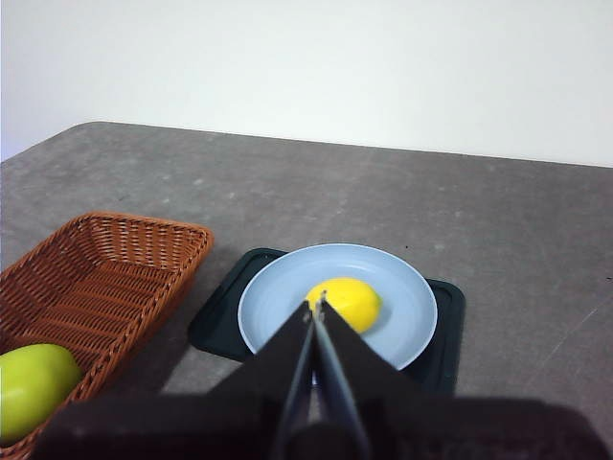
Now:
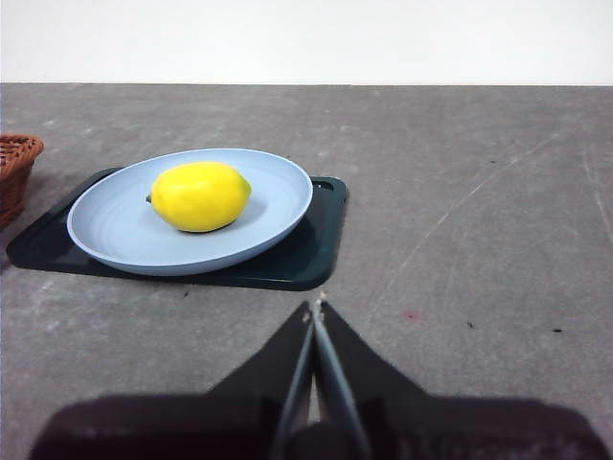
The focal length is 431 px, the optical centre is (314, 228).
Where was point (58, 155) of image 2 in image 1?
[211, 224]
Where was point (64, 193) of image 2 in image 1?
[221, 270]
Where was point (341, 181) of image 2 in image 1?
[458, 289]
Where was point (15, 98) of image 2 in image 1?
[166, 147]
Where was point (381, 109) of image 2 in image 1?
[496, 192]
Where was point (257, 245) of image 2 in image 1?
hidden
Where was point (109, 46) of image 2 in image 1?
[245, 104]
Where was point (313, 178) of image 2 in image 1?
[432, 282]
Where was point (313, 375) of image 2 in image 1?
on the gripper
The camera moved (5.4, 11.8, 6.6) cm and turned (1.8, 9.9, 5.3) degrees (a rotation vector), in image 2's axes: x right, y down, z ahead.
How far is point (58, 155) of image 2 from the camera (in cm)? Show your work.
In image 1: (211, 224)
Lens distortion: small
With the camera's turn undone = (211, 224) rotated by (-1.8, -9.9, -5.3) degrees = (129, 251)
Parallax in y = 251 - 155 = 96 px
Pixels from centre = 251 - 228 = 23 px
Depth = (focal length × move down - pixels from centre × move ahead) / parallax = (431 × 11.8 - 23 × 6.6) / 96 = (5085.8 - 151.8) / 96 = 4934 / 96 = 51.4 cm
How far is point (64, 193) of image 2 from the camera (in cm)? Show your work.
In image 1: (221, 270)
Lens distortion: small
With the camera's turn undone = (221, 270) rotated by (-1.8, -9.9, -5.3) degrees = (144, 299)
Parallax in y = 299 - 193 = 106 px
Pixels from centre = 299 - 228 = 71 px
Depth = (focal length × move down - pixels from centre × move ahead) / parallax = (431 × 11.8 - 71 × 6.6) / 106 = (5085.8 - 468.6) / 106 = 4617.2 / 106 = 43.6 cm
